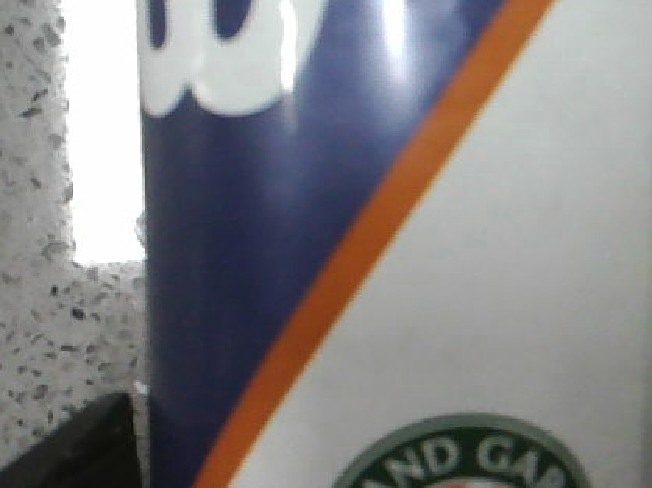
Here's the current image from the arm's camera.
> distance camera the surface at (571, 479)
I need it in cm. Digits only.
8.1
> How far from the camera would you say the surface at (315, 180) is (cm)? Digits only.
7.5
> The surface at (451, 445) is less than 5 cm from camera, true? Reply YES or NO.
NO.
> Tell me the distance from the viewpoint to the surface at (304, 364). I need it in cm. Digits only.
7.8
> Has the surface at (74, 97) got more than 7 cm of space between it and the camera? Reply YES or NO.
YES.
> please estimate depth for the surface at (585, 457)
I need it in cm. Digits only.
8.1
